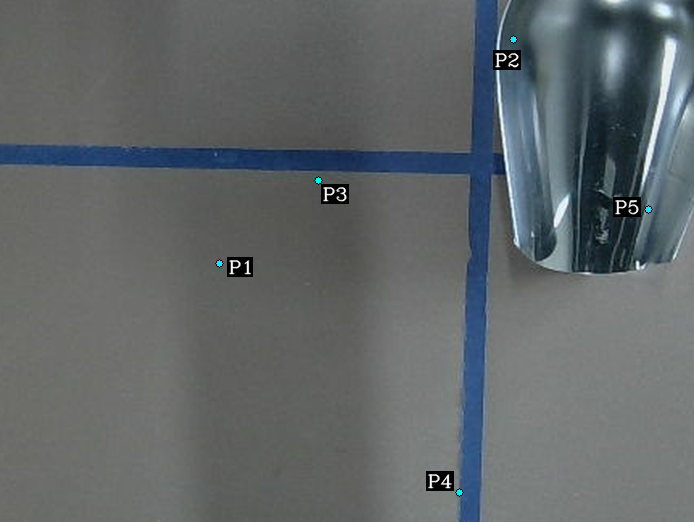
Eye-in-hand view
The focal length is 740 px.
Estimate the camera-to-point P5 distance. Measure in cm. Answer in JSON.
{"result_cm": 31.0}
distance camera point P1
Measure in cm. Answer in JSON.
{"result_cm": 36.4}
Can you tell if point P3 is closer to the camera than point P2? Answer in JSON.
{"result": false}
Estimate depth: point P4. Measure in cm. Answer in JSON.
{"result_cm": 35.9}
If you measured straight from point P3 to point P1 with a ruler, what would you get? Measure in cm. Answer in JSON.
{"result_cm": 6.2}
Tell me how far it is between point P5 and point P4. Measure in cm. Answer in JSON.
{"result_cm": 15.9}
